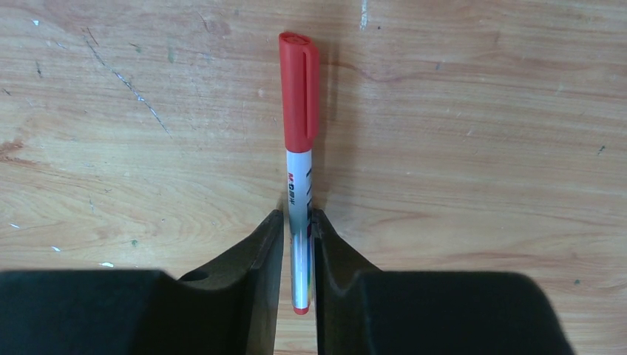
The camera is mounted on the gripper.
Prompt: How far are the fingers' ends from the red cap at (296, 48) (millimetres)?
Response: 76 millimetres.

